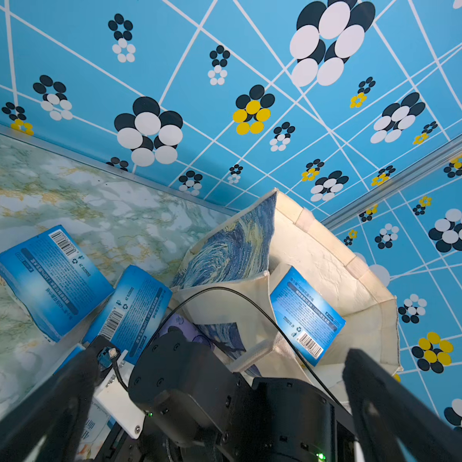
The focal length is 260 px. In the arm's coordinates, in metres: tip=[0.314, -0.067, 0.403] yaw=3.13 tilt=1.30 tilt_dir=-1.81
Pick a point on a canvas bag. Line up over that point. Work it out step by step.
Canvas bag: pixel (266, 244)
Going straight down, the gripper lands at: (20, 441)
Offset right in the picture ~ 0.170 m
Offset up in the picture ~ 0.190 m
Picture right, in the arm's axes = (cos(yaw), sin(yaw)) = (cos(3.13), sin(3.13)) = (-1.000, 0.012)
Picture up, in the arm's axes = (-sin(yaw), cos(yaw)) = (-0.012, -1.000)
Move = offset right * picture right + offset up * picture up = 0.170 * (-1.000, 0.012) + 0.190 * (-0.012, -1.000) = (-0.172, -0.188) m
New position = tip + move = (0.314, -0.067) + (-0.172, -0.188) = (0.142, -0.255) m
Distance to move = sqrt((-0.172)**2 + (-0.188)**2) = 0.255 m
Lined up before moving (within 0.02 m)? 0.255 >= 0.02, so no
